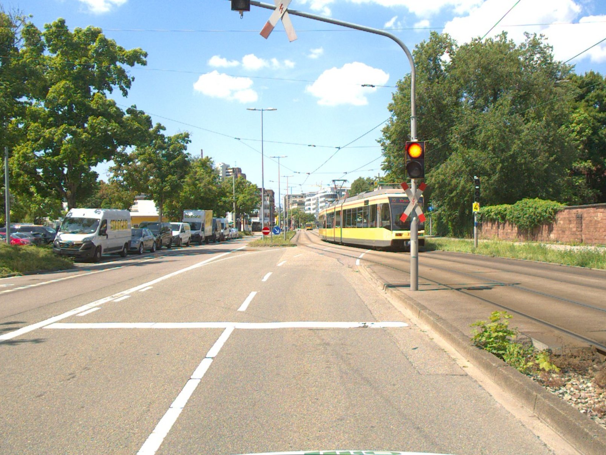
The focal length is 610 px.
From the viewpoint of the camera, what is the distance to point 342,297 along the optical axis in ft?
41.5

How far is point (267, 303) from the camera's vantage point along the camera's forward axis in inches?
475

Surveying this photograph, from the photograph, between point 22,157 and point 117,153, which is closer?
point 22,157

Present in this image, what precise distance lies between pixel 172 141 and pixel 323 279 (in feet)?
135

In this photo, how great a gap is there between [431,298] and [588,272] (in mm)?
7677

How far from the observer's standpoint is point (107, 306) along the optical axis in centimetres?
1169

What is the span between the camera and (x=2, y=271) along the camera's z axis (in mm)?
21628

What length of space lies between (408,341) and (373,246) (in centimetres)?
2769

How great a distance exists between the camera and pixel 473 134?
5308 cm

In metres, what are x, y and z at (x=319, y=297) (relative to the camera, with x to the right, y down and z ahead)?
(0.35, 1.39, 12.86)

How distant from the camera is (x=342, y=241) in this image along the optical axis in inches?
1750

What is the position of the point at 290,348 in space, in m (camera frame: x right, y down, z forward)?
(-0.15, 1.43, 7.60)

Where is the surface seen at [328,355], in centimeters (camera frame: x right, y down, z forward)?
(31, 143, 720)

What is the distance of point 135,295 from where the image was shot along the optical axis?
532 inches

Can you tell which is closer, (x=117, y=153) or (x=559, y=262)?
(x=559, y=262)

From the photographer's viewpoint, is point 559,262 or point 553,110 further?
point 553,110

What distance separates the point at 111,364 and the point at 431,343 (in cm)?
390

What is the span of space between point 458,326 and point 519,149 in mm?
43674

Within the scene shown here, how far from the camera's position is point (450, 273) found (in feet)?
55.9

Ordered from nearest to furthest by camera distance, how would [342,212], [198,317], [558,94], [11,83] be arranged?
[198,317]
[11,83]
[342,212]
[558,94]

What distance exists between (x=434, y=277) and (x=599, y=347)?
911cm

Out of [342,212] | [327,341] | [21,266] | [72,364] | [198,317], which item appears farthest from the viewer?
[342,212]

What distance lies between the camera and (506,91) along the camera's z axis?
51.1 metres
